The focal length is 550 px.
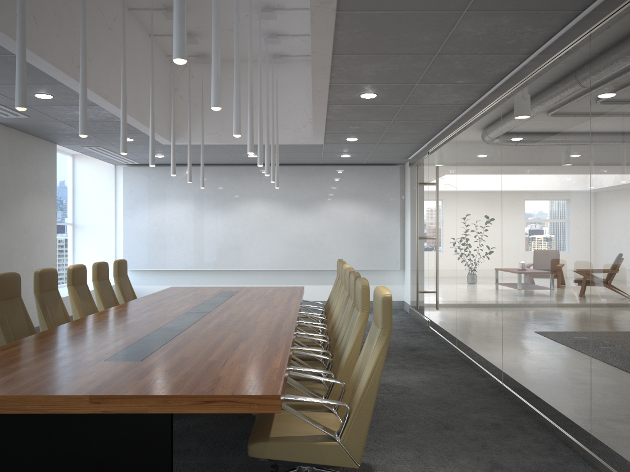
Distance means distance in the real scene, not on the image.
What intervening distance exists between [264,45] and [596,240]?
6.71 meters

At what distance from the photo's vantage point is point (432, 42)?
490 centimetres

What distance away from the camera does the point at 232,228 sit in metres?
13.0

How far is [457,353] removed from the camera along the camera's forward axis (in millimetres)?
8132

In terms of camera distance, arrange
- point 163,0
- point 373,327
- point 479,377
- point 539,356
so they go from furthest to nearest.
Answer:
point 163,0
point 479,377
point 539,356
point 373,327

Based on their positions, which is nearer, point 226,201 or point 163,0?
point 163,0

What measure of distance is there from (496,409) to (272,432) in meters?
2.89

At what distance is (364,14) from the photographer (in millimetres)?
4277

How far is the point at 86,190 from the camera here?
519 inches

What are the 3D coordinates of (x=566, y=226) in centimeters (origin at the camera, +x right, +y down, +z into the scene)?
(213, -8, 463)

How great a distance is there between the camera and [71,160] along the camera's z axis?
13.1m

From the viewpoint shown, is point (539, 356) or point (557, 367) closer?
point (557, 367)

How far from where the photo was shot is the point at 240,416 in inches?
210

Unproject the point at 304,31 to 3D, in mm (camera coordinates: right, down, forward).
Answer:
(-169, -3220, 8561)

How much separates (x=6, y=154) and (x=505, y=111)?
739cm

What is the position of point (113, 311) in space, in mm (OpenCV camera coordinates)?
(-2320, 875, 6282)

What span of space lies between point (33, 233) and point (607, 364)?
29.1 feet

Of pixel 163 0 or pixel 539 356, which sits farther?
pixel 163 0

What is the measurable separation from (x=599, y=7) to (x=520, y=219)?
87.5 inches

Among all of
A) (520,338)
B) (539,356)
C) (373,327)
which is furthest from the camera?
(520,338)

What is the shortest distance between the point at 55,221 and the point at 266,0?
19.0ft

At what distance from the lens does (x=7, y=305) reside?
5.33 m

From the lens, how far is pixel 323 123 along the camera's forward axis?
27.4 ft
